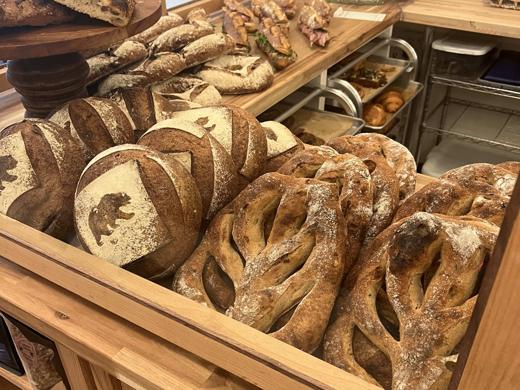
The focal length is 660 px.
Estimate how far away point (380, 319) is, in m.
1.194
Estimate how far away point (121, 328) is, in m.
1.310
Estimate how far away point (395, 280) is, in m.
1.180
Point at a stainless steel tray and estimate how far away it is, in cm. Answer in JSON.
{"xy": [415, 93], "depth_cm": 238.6}
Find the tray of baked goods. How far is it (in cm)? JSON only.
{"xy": [370, 73], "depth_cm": 249.7}
